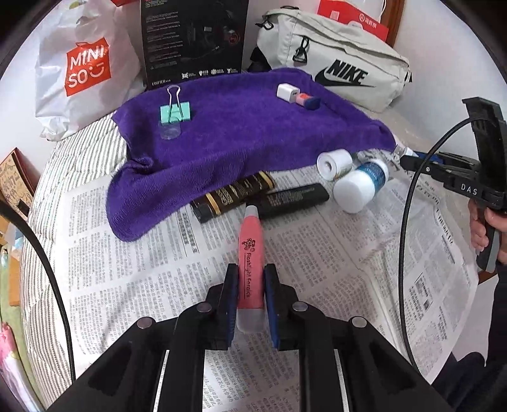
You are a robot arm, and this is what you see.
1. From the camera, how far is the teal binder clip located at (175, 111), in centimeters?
21.9
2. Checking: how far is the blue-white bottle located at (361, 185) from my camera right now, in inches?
6.1
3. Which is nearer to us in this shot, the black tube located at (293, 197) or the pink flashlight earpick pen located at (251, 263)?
pink flashlight earpick pen
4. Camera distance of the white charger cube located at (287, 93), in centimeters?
26.9
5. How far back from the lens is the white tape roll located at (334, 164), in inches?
7.0
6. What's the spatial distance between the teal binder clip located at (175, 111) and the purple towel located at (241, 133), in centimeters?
10.0
